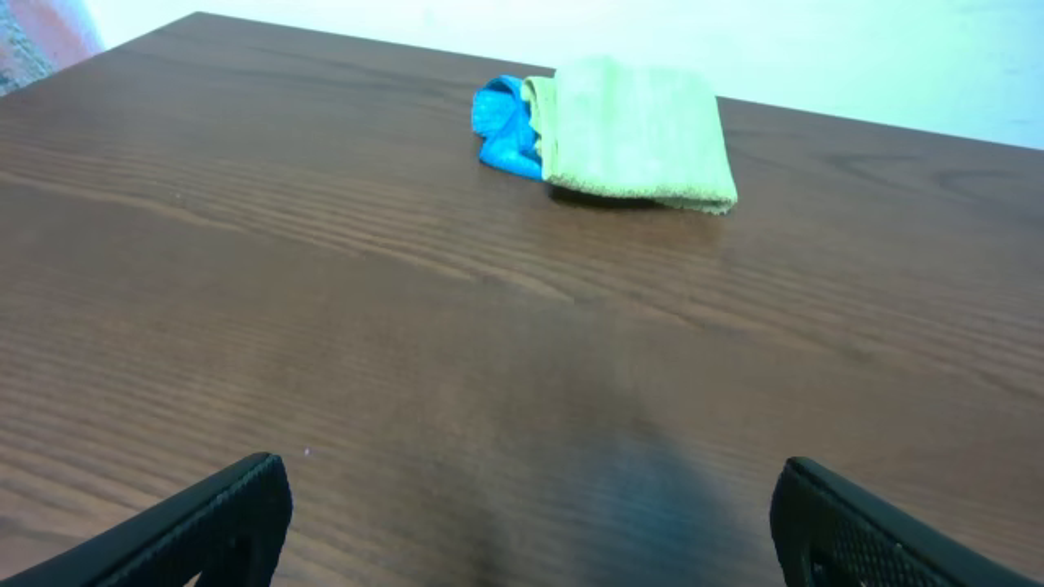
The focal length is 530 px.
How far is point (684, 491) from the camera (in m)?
0.243
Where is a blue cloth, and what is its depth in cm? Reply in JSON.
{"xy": [501, 127], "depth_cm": 42.4}
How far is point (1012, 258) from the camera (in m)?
0.390
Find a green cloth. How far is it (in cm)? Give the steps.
Location: (625, 121)
Opposite edges: (531, 115), (723, 145)
Span in pixels = sqrt((723 - 531)^2 + (145 - 115)^2) = 194 px
Actual span: about 14.3 cm
Depth = focal length * actual span / span in pixels = 530 * 14.3 / 194 = 39.1 cm
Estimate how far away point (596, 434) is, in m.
0.262
